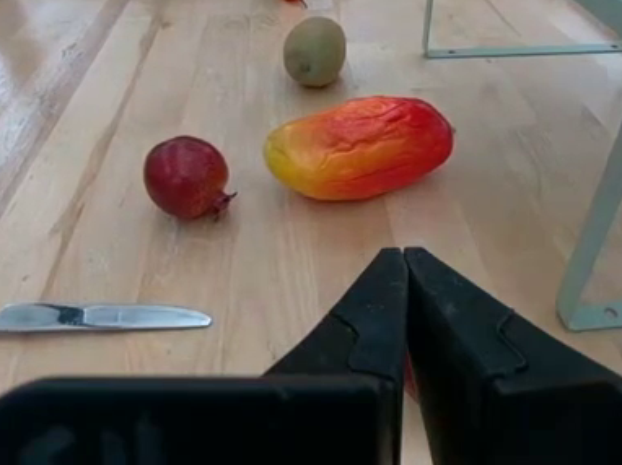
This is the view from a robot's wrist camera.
Query: Starting from the centre of the picture, which direction leads away from the red fruit @ <186, 166>, right or left?
a. right
b. left
Result: a
Query: To move the red fruit @ <186, 166> away from the middle of the image, do I slide it right or left?
a. right
b. left
Result: b
